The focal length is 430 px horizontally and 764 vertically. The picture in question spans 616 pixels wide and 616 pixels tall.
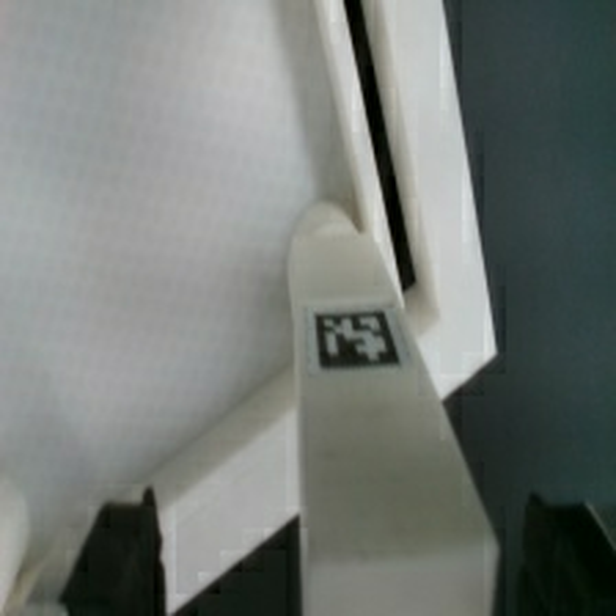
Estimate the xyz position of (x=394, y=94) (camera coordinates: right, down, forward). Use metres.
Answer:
(0.030, -0.043, 0.160)

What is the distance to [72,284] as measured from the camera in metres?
0.182

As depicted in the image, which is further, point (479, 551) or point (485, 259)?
point (485, 259)

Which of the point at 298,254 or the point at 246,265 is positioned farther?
the point at 246,265

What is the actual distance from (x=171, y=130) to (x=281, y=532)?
12.1 cm

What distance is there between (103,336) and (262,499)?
7.9cm

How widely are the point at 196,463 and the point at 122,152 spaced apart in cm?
7.9

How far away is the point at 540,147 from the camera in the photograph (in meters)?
0.200

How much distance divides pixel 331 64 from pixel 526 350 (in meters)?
0.128

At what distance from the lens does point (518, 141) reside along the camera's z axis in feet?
0.651

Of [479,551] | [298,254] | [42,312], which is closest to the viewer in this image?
[479,551]

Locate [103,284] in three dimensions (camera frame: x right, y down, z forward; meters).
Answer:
(-0.088, -0.004, 0.183)

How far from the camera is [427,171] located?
0.166 m

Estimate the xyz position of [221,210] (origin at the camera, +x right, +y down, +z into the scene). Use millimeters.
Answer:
(-39, -22, 184)

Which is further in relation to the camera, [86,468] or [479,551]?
[86,468]

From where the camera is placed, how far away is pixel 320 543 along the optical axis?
2.86 inches

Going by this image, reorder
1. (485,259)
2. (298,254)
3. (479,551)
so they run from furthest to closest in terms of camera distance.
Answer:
(485,259), (298,254), (479,551)

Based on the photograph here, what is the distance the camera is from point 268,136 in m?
0.181

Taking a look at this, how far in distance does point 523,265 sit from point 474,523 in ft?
0.517

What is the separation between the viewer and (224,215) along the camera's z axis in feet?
0.605

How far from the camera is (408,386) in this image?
0.100m

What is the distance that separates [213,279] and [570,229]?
6.67 inches

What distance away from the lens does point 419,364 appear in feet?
0.348
